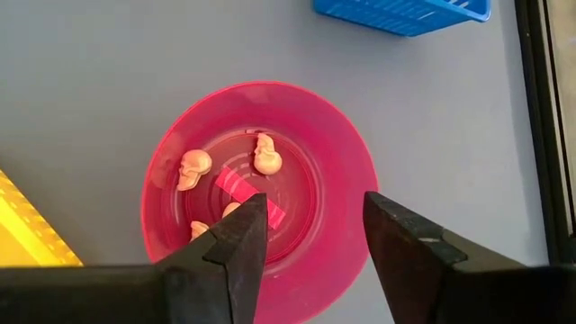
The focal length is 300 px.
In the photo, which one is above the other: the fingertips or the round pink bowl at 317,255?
In the photo, the fingertips are above the round pink bowl at 317,255.

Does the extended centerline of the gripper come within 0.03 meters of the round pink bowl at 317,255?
No.

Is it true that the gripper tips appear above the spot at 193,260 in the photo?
Yes.

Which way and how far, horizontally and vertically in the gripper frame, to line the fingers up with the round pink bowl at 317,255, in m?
The in-plane displacement from the gripper axis to the round pink bowl at 317,255 amounts to 0.007 meters to the right and 0.061 meters down.

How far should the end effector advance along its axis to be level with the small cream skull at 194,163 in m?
The approach depth from the fingertips to the small cream skull at 194,163 is about 0.051 meters.

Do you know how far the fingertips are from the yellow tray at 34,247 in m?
The Euclidean distance from the gripper fingertips to the yellow tray is 0.096 meters.

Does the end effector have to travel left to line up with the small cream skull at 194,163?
Yes.

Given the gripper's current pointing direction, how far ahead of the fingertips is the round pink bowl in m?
Ignoring sideways offset, the round pink bowl is ahead of the fingertips along the gripper's pointing direction by 0.053 meters.

